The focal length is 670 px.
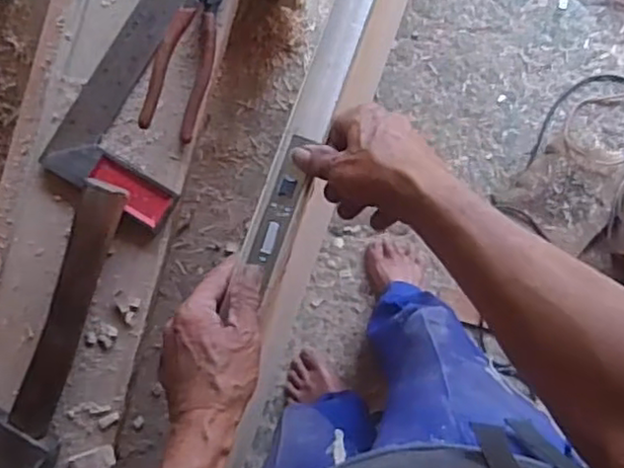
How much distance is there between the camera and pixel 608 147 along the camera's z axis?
1286 millimetres

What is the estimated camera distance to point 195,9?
1.930 ft

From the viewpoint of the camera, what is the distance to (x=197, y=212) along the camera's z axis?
4.201ft

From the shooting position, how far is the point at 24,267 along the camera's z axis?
59.7 cm

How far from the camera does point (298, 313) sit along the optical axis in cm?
129.6

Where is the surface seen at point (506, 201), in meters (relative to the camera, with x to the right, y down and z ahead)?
(0.377, -0.064, 1.287)

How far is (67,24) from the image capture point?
23.93 inches

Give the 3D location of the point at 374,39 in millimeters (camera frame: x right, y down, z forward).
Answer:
(123, -379, 1286)

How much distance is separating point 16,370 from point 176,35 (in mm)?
328

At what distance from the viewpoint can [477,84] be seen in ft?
4.26

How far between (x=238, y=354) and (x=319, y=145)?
17.7 centimetres

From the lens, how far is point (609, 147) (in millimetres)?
1289

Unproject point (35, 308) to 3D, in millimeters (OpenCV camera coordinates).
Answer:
(-245, 65, 600)

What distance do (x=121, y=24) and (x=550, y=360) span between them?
46.3 cm

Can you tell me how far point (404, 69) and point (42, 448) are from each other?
971 millimetres

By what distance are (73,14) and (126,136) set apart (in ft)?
0.41

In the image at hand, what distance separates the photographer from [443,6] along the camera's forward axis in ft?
4.24
